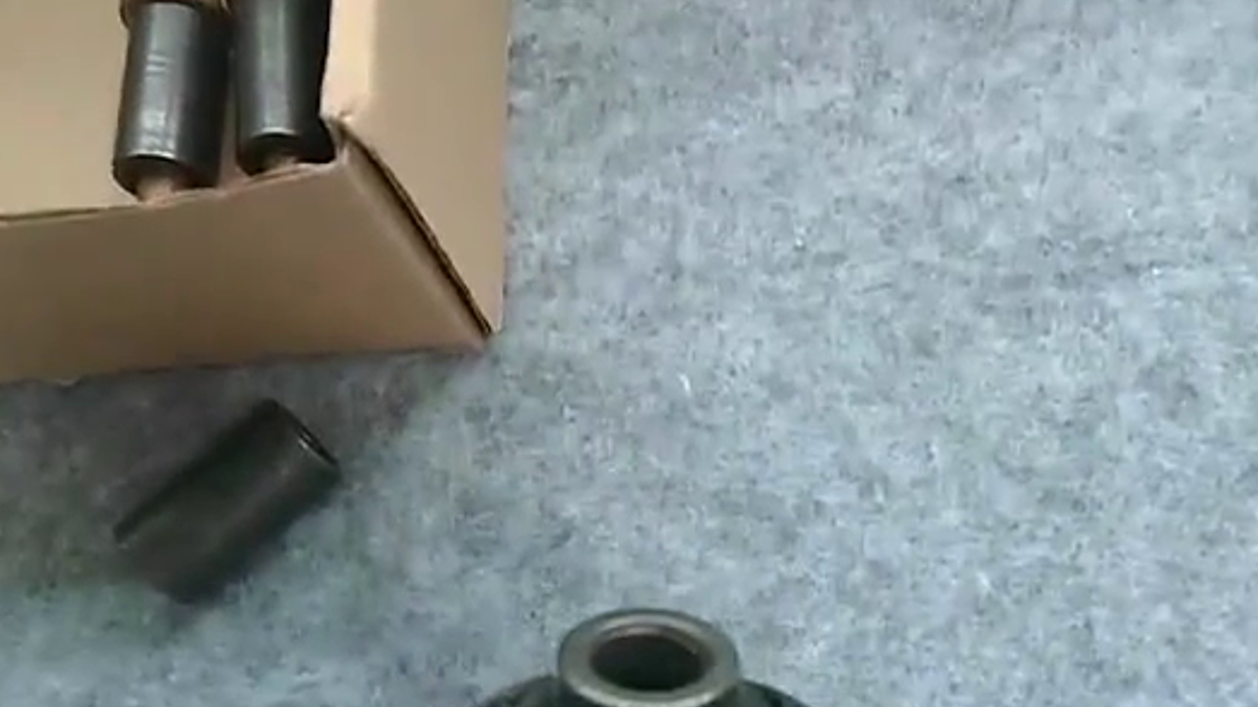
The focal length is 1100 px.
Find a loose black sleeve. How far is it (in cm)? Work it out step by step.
Position in the image: (224, 501)
Opposite edges: (142, 580), (313, 433)
Apparent size = sqrt((313 - 142)^2 + (580 - 433)^2) = 225 px
Real size ≈ 3.6 cm
Distance = focal length * real size / apparent size = 1100 * 3.6 / 225 = 17.6 cm
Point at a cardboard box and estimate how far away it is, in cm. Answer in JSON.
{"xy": [224, 260], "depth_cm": 15.6}
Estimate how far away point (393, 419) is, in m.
0.19
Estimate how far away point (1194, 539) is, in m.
0.18
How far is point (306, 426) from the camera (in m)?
0.20
